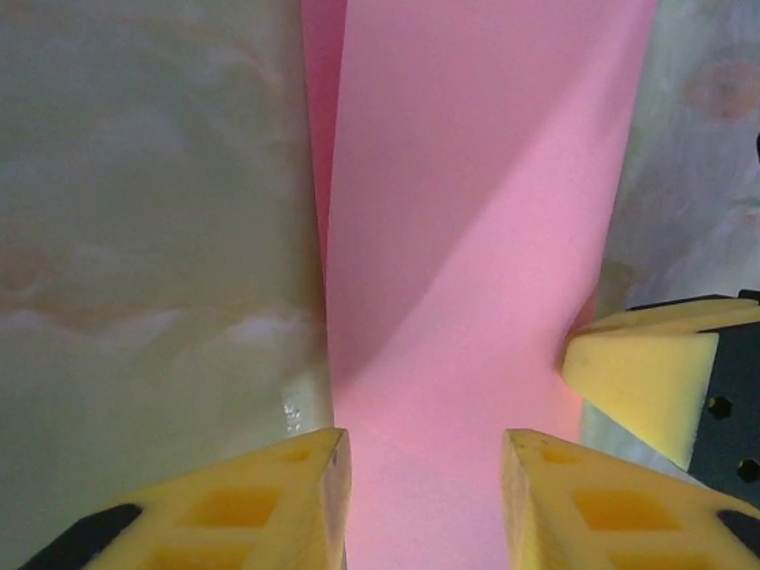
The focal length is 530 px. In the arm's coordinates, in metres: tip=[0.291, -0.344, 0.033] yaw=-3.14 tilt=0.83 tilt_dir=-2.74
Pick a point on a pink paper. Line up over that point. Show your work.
Pink paper: pixel (495, 46)
Spot straight below the gripper: (358, 385)
Error right in the image: about 0.037 m
Error up in the image: about 0.070 m
Image right, in the arm's axes = (cos(yaw), sin(yaw)) = (cos(-3.14), sin(-3.14)) = (-1.000, -0.002)
Image up, in the arm's axes = (-sin(yaw), cos(yaw)) = (0.002, -1.000)
Move = error right * image right + error up * image up = 0.037 * (-1.000, -0.002) + 0.070 * (0.002, -1.000) = (-0.037, -0.070) m
Goal = tip + move = (0.291, -0.344) + (-0.037, -0.070) = (0.254, -0.414) m
Length of the move = sqrt((-0.037)^2 + (-0.070)^2) = 0.079 m
Lined up already (within 0.02 m)? 0.079 >= 0.02, so no
